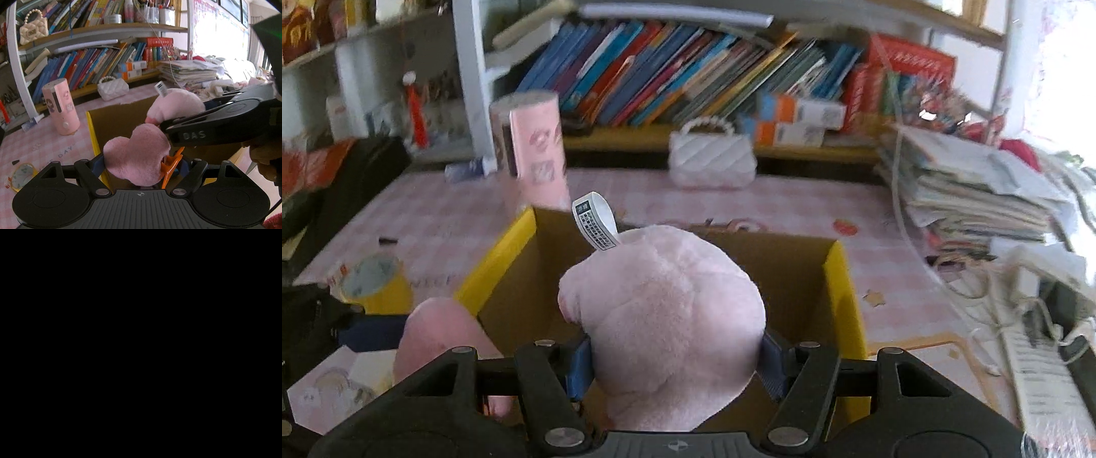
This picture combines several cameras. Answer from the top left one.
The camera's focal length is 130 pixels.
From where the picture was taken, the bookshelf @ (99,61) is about 23 inches away.
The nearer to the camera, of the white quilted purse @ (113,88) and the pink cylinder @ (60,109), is the pink cylinder.
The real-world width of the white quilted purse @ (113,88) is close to 5 inches.
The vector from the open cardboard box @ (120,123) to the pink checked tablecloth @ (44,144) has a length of 11 inches.
